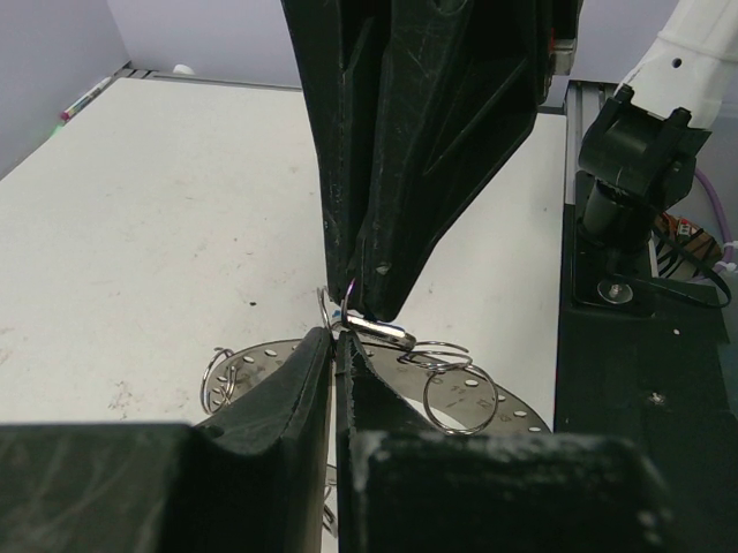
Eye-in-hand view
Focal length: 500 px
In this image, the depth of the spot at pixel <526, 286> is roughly 48.5 cm.
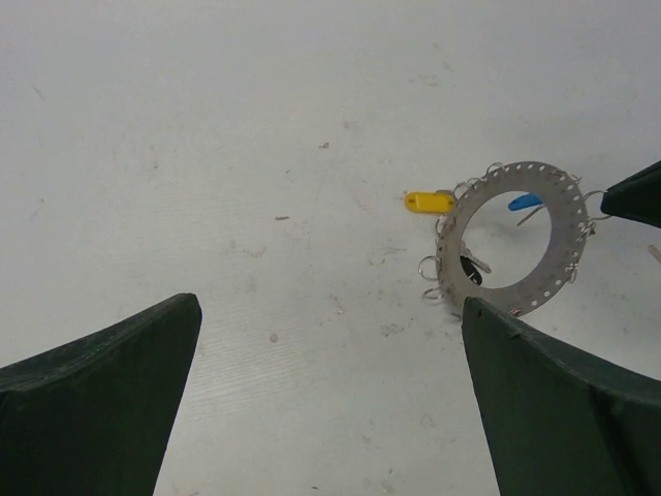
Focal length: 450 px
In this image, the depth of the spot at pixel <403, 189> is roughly 44.5 cm.
